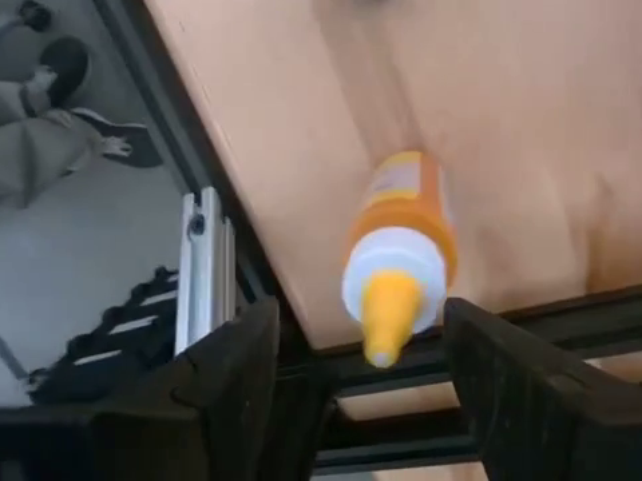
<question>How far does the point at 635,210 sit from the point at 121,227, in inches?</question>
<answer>46.7</answer>
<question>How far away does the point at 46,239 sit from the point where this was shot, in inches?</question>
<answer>49.4</answer>
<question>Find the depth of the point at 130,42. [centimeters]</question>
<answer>19.8</answer>
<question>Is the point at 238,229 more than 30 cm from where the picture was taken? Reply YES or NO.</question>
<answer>NO</answer>
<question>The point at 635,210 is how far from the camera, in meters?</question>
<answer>0.172</answer>
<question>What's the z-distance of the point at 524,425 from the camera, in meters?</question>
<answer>0.073</answer>
